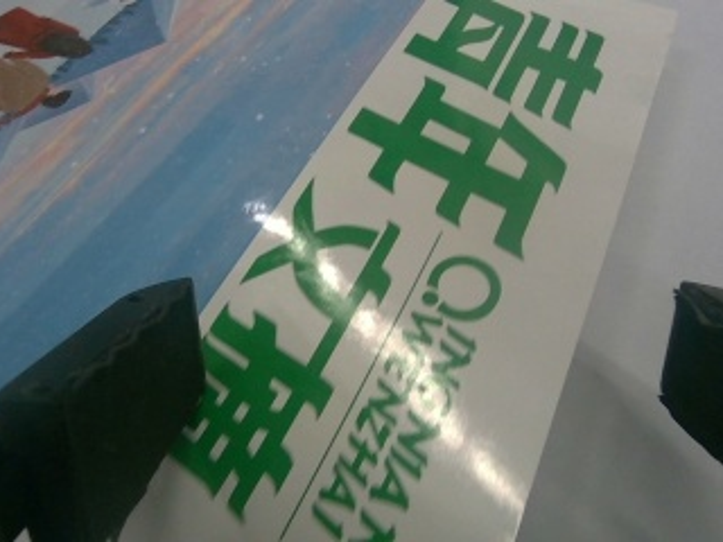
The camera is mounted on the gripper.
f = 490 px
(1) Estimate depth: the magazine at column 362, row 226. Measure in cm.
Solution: It's 11 centimetres away.
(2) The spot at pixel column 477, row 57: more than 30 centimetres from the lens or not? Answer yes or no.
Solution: no
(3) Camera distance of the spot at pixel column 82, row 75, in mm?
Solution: 150 millimetres or so.
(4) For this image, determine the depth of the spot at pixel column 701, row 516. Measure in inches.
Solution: About 4 inches from the camera.
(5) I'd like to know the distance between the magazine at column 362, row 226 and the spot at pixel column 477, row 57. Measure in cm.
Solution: Approximately 6 centimetres.
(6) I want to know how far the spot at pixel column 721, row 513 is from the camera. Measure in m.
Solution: About 0.09 metres.
